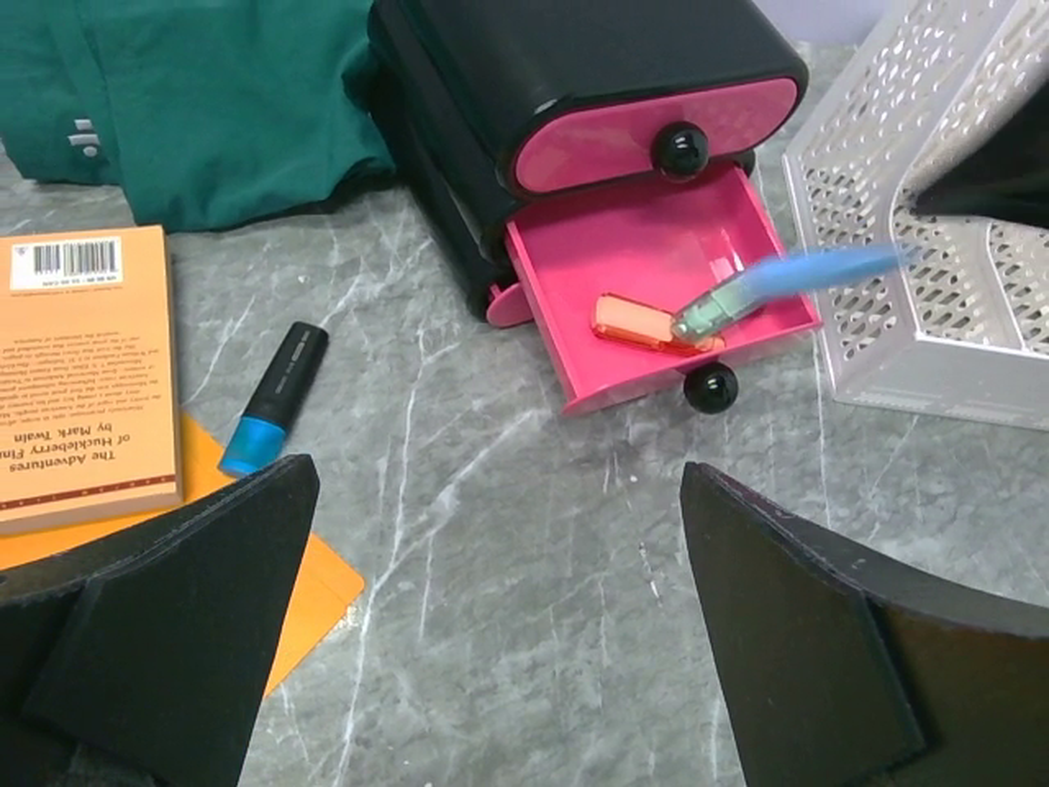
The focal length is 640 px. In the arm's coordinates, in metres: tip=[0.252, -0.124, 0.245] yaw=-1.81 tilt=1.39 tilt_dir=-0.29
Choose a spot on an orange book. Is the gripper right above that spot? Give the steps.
Orange book: pixel (89, 413)
Going straight down, the gripper lands at: (415, 631)
Error right in the picture ≈ -0.185 m
Error up in the picture ≈ 0.099 m
Picture right, in the arm's axes = (cos(yaw), sin(yaw)) = (cos(-1.81), sin(-1.81)) = (-0.237, -0.972)
Picture up, in the arm's axes = (-sin(yaw), cos(yaw)) = (0.972, -0.237)
Move = error right × picture right + error up × picture up = -0.185 × (-0.237, -0.972) + 0.099 × (0.972, -0.237) = (0.140, 0.156) m
New position = tip + move = (0.252, -0.124) + (0.140, 0.156) = (0.392, 0.032) m
Length of the move = √(0.140² + 0.156²) = 0.210 m
Lined up (within 0.02 m)? 0.210 ≥ 0.02, so no
